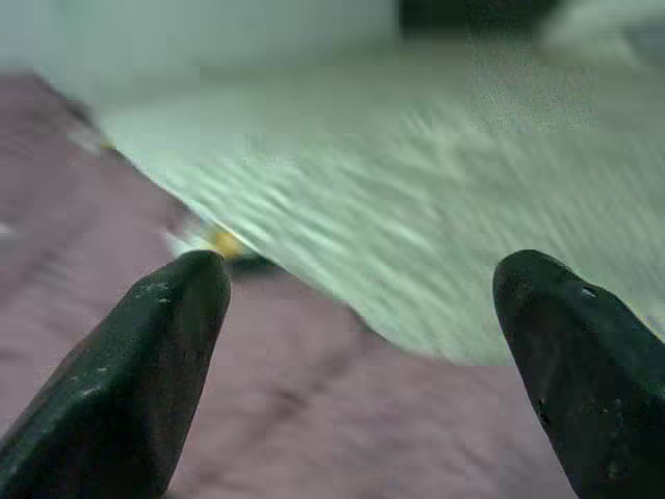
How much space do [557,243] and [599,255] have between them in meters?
0.031

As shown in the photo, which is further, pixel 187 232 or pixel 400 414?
pixel 187 232

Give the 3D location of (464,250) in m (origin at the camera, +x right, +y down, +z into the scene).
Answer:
(0.110, 0.000, 0.356)

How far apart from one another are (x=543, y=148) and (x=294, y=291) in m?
0.367

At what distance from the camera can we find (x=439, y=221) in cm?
39.7

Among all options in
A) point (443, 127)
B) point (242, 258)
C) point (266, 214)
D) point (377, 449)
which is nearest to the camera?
point (377, 449)

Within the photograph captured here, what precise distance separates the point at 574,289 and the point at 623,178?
17.03 inches

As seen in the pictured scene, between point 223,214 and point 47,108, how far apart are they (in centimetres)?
64.7

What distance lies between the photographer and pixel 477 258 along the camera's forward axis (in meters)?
0.344

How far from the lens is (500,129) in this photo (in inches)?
22.01

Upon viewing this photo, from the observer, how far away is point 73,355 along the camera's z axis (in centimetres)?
6.2

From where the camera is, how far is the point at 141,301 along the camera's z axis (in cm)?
7.1

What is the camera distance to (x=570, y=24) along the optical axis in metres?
0.806

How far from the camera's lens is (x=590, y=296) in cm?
7.2

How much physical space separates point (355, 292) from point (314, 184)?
0.664ft

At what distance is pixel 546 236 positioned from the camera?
0.358 metres

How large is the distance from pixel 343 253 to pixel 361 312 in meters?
0.079

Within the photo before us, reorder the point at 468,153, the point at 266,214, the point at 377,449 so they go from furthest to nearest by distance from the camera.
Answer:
1. the point at 468,153
2. the point at 266,214
3. the point at 377,449

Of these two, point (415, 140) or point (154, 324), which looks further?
point (415, 140)

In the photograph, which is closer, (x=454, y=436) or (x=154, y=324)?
(x=154, y=324)

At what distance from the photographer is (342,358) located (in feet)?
0.806

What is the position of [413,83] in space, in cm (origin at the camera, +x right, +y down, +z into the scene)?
(15.4, -32.6, 82.3)

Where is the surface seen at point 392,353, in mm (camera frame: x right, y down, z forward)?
(37, 67, 273)
